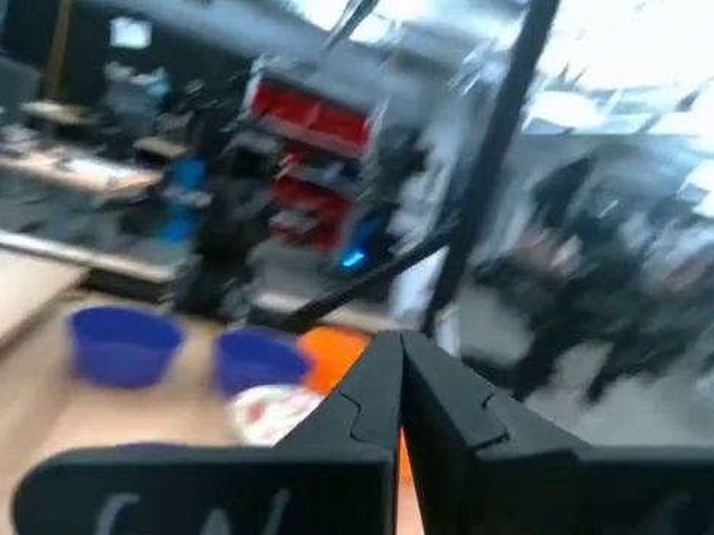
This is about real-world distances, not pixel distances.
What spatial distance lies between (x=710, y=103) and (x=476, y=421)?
3943 millimetres

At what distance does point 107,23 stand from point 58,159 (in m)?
2.226

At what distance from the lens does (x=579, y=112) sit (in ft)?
10.569

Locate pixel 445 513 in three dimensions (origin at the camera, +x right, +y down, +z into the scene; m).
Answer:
(0.013, 0.036, 0.070)

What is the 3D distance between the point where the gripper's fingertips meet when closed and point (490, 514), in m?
0.057

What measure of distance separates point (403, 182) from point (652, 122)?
177.3 cm

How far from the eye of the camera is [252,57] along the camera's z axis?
12.558 feet

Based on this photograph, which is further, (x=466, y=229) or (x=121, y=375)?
(x=466, y=229)

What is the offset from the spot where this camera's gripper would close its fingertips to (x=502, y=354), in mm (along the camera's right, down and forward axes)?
(262, 143, 794)

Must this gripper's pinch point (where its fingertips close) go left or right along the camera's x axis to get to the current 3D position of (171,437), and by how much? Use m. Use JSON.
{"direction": "left", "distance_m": 0.178}

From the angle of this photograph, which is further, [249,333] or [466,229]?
[466,229]

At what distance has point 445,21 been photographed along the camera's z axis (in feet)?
12.383

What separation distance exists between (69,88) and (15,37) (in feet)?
1.538

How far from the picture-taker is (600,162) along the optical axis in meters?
3.185

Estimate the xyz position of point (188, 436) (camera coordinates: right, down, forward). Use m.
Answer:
(-0.157, 0.157, 0.444)

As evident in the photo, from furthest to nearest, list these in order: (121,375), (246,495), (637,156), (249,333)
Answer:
(637,156), (249,333), (121,375), (246,495)

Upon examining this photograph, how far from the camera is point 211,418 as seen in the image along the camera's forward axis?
0.484 m

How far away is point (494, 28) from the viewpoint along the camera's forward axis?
377.1 centimetres

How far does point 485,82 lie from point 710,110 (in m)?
1.533

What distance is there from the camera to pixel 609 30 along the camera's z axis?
10.330 ft

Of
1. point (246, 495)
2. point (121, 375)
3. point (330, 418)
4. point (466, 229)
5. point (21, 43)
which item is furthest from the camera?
point (21, 43)

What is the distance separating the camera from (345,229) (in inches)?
158.84

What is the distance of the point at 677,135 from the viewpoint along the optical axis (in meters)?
3.130

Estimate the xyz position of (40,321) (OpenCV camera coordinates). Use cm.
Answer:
(-37.0, 6.4, 56.0)

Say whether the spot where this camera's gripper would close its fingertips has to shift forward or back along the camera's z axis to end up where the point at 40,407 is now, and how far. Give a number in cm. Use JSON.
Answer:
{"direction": "forward", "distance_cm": 30.8}

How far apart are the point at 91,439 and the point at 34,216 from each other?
2816 mm

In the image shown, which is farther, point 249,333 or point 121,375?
point 249,333
